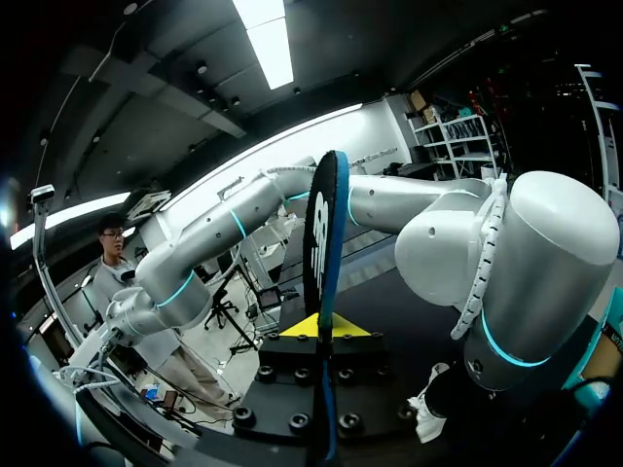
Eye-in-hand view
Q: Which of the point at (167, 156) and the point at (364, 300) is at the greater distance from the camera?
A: The point at (167, 156)
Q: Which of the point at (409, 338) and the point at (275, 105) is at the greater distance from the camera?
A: The point at (275, 105)
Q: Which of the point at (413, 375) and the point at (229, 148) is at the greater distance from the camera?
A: The point at (229, 148)
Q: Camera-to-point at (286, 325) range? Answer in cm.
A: 87cm
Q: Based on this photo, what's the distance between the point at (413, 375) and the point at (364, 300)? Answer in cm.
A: 42cm
